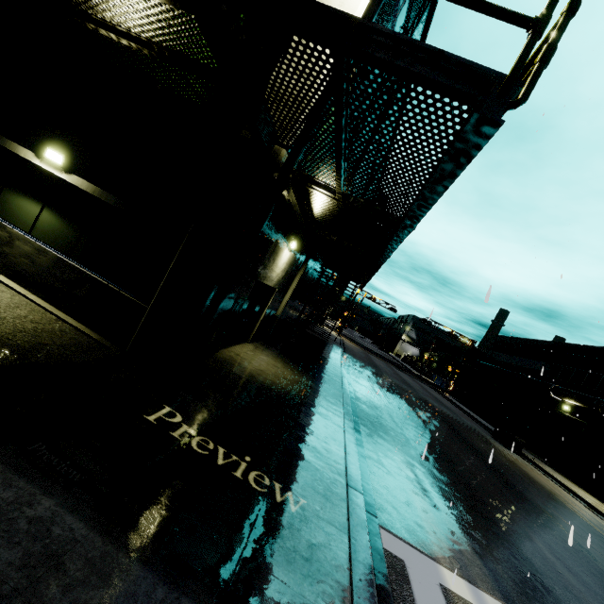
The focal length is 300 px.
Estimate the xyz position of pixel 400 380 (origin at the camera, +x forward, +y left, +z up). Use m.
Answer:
(31.36, -10.24, -8.18)

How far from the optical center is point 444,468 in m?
10.2

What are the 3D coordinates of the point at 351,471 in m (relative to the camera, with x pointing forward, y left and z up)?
(5.94, -0.97, -3.33)

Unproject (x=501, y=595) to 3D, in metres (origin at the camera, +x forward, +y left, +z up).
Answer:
(5.12, -3.38, -4.97)

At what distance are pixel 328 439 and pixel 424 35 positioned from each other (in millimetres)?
16376

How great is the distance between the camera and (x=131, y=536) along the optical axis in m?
2.69

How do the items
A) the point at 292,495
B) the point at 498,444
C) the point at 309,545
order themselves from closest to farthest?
the point at 309,545, the point at 292,495, the point at 498,444

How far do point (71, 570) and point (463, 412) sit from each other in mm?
37640

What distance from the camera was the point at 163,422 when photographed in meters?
4.45

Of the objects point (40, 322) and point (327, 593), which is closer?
point (327, 593)

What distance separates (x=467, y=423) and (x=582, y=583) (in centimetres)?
2049

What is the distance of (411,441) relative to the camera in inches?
451

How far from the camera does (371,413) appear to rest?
12258 mm

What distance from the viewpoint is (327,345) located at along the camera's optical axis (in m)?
25.2

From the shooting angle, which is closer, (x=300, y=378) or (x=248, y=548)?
(x=248, y=548)

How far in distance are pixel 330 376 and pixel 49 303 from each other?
10.6 meters

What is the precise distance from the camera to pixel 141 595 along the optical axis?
2312mm

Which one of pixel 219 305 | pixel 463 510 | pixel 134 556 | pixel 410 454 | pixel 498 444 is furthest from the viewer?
pixel 498 444

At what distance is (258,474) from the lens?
4422mm

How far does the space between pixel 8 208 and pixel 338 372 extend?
13712 millimetres

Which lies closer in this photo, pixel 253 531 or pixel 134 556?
pixel 134 556

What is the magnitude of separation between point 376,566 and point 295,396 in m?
4.70

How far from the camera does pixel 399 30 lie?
33.2ft
